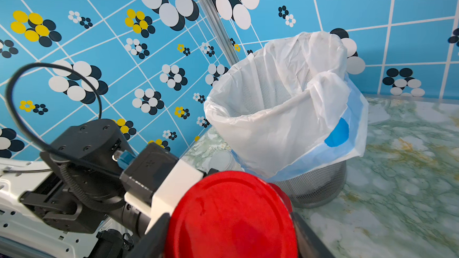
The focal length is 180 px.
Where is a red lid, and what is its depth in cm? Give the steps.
Position in the image: (231, 241)
Edge pixels: (168, 227), (293, 227)
Size in the image = 293 - 168 = 125 px
True size ~ 5.7 cm
Depth = focal length * true size / size in the image = 180 * 5.7 / 125 = 8.2 cm
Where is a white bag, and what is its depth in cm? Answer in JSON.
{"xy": [265, 113], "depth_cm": 22.5}
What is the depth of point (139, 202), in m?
0.128
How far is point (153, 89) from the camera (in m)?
0.716
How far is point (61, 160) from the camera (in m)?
0.166
